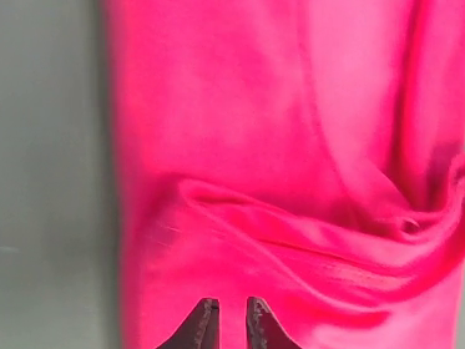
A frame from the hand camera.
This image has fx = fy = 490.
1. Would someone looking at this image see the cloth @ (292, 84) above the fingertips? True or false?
true
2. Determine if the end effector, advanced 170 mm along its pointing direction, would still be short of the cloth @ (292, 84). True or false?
false
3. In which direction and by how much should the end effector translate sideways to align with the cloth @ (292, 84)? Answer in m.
0.022 right
